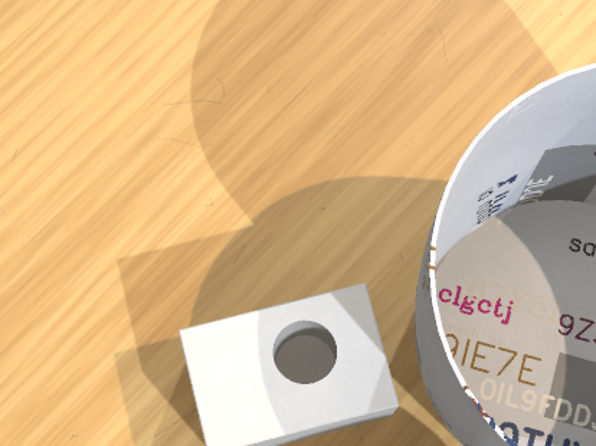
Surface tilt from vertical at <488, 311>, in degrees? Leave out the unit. 90
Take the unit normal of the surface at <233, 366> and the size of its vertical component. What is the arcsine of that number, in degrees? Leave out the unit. 90
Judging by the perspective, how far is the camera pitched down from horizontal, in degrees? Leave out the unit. 75
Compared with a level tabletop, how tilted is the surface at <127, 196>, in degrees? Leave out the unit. 0
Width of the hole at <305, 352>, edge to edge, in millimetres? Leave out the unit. 21
